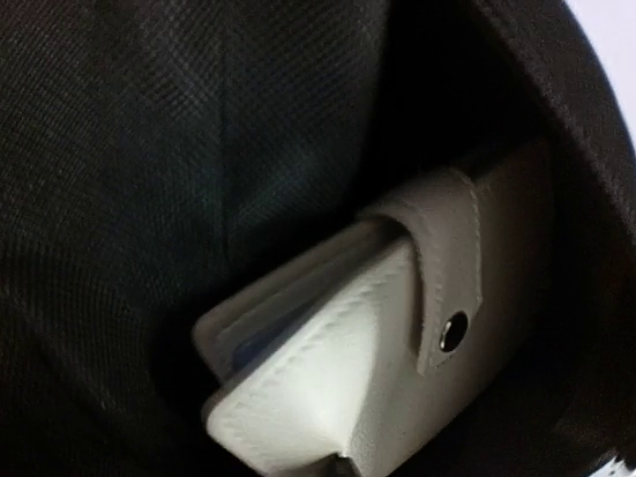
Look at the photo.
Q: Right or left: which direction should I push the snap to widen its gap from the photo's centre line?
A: right
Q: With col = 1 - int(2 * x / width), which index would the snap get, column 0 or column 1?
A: column 0
